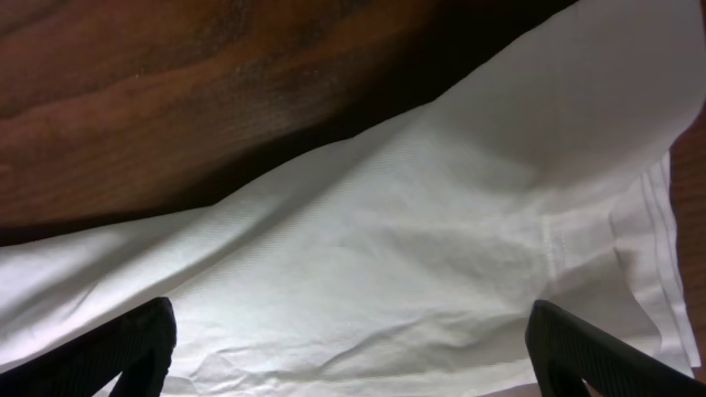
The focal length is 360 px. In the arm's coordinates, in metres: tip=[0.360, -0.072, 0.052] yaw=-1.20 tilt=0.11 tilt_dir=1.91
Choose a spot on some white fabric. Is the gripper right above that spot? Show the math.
White fabric: pixel (354, 279)
Going straight down, the gripper lands at: (364, 236)
Gap right in the image ≈ -0.005 m
Gap up in the image ≈ -0.023 m
Image right, in the arm's axes = (cos(yaw), sin(yaw)) = (cos(-1.20), sin(-1.20)) = (0.362, -0.932)
Image up, in the arm's axes = (-sin(yaw), cos(yaw)) = (0.932, 0.362)
Move = gap right × image right + gap up × image up = -0.005 × (0.362, -0.932) + (-0.023) × (0.932, 0.362) = (-0.023, -0.004) m
New position = tip + move = (0.360, -0.072) + (-0.023, -0.004) = (0.337, -0.076) m
Distance to move = √((-0.023)² + (-0.004)²) = 0.023 m
Lined up (within 0.02 m)? 0.023 ≥ 0.02, so no
